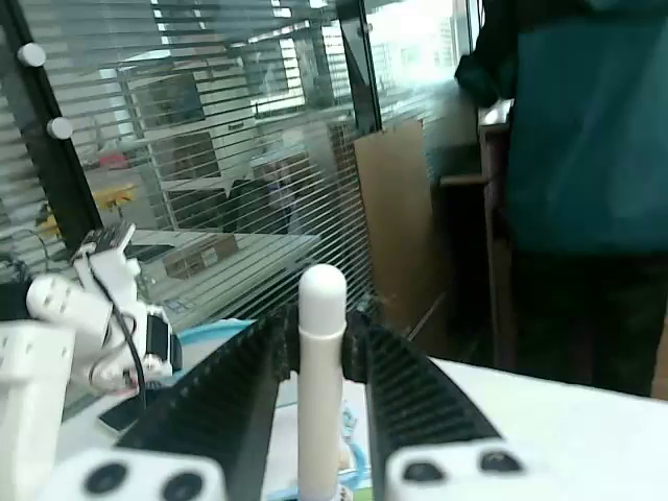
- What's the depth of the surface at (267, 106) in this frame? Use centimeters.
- Its depth is about 103.3 cm.
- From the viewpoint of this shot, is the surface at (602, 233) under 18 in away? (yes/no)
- No
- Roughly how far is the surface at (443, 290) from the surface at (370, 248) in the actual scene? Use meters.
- I get 0.511 m.
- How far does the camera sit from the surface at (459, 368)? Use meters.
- That's 0.654 m.
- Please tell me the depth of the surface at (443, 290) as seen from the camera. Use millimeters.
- 1754 mm or so.
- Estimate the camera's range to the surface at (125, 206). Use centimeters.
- 80.1 cm.
